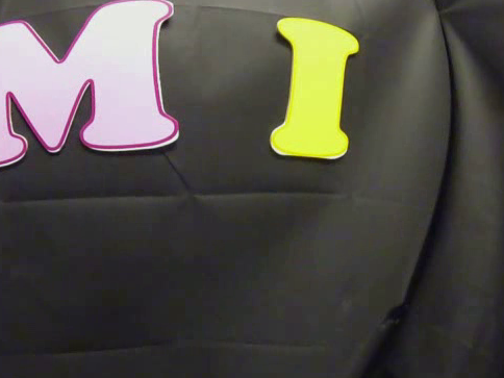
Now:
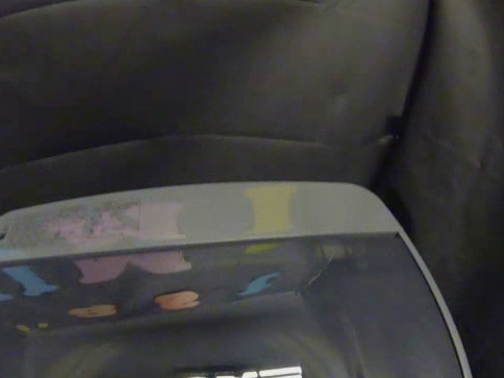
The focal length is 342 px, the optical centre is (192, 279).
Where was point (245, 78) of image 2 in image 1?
[257, 291]
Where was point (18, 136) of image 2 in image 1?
[35, 332]
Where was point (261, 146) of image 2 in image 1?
[268, 350]
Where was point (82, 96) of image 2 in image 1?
[100, 305]
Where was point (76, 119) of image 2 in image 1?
[93, 325]
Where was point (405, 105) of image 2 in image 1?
[408, 292]
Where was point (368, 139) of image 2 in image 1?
[370, 331]
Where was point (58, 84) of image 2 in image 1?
[76, 291]
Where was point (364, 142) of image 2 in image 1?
[367, 335]
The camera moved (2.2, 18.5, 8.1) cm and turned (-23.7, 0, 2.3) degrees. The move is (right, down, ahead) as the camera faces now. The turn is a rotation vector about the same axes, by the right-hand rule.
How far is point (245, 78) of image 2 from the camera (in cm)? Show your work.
Match in image 1: (257, 291)
Lens distortion: too large to triangulate
Estimated depth ≈ 52.5 cm
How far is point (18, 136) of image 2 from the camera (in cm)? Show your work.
Match in image 1: (35, 332)
Lens distortion: too large to triangulate
Estimated depth ≈ 53.7 cm
